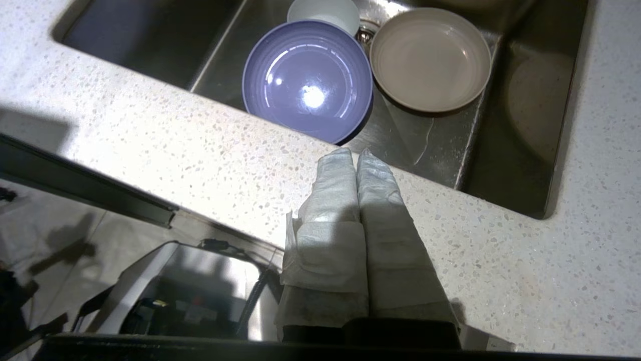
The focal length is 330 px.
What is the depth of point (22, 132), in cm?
29.2
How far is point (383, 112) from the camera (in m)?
0.532
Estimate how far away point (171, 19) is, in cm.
45.8
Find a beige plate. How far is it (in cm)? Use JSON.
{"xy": [430, 58], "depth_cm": 54.7}
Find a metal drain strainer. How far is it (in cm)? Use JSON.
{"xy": [366, 31], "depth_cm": 57.3}
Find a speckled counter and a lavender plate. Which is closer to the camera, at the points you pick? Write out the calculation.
Speckled counter: pixel (176, 146), depth ≈ 28.5 cm
Lavender plate: pixel (308, 80), depth ≈ 50.1 cm
Depths: 28.5 < 50.1
Answer: speckled counter
